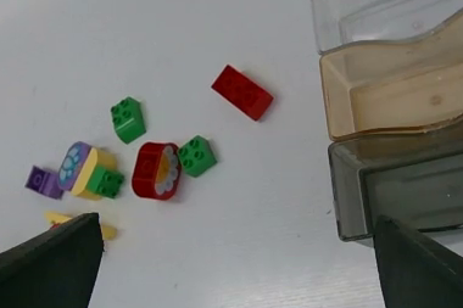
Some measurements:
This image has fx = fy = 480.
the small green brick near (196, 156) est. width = 3.6 cm
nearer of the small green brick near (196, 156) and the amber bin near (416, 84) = the amber bin
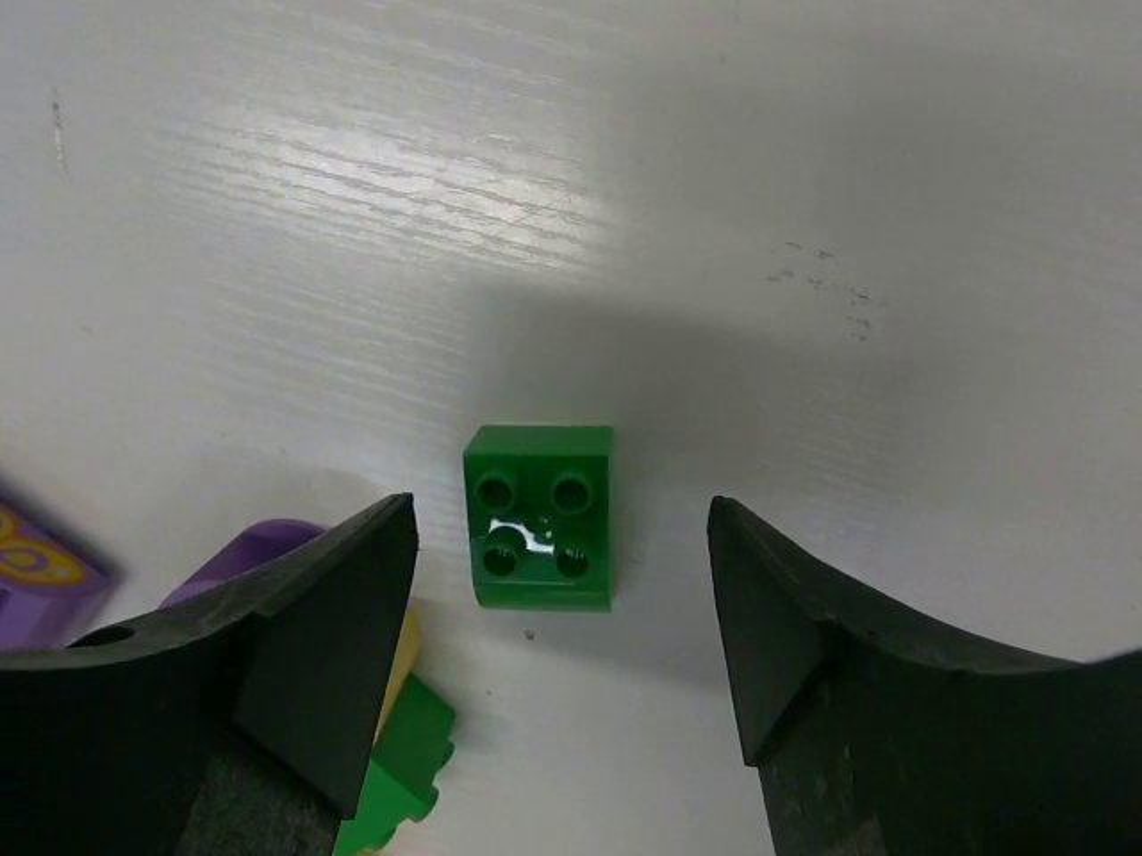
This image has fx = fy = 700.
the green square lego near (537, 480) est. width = 3.1 cm
